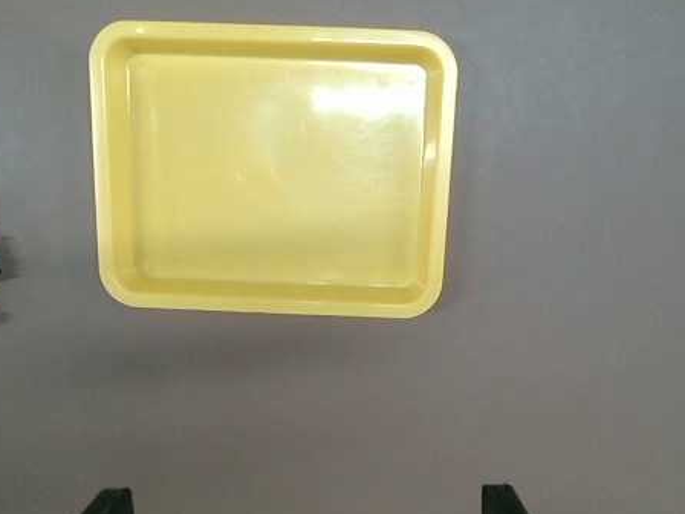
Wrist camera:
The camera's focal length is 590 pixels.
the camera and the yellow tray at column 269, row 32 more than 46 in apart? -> nope
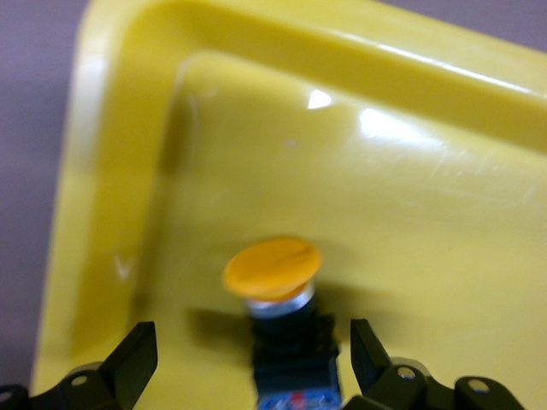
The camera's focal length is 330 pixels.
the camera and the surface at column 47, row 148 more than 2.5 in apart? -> yep
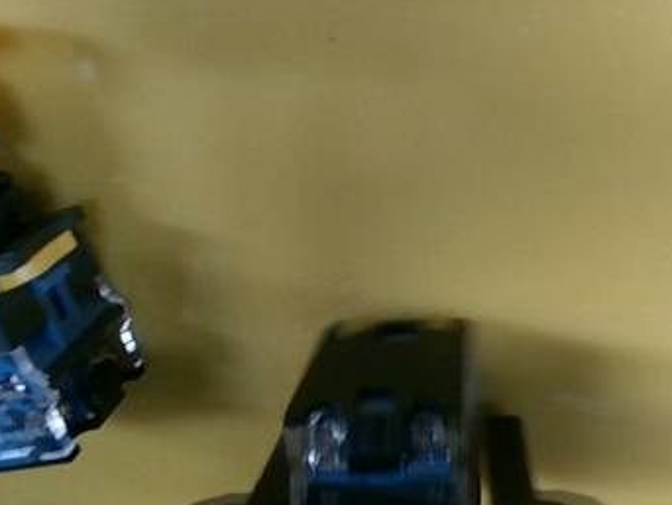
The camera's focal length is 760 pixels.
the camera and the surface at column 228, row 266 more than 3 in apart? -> yep
